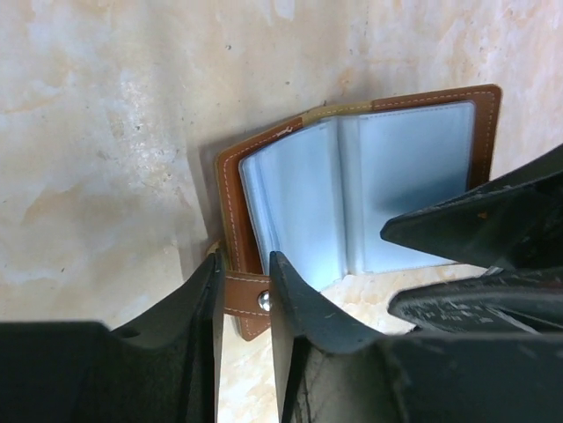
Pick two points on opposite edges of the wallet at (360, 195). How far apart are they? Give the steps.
True size: about 10.1 cm
Endpoints: (326, 106), (390, 271)
Size in pixels = sqrt((390 - 326)^2 + (271 - 106)^2) = 177 px
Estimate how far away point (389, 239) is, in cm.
19.9
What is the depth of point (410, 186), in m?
0.198
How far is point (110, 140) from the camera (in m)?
0.137
